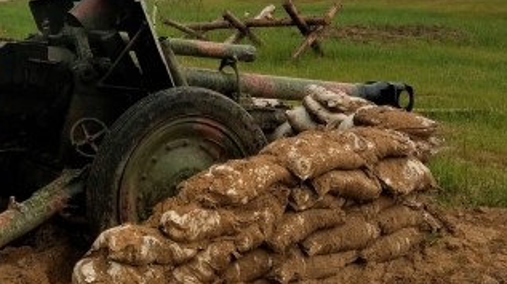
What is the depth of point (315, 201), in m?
4.96
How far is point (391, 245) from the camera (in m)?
5.26
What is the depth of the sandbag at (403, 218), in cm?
537.9
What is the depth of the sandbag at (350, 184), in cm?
511.7
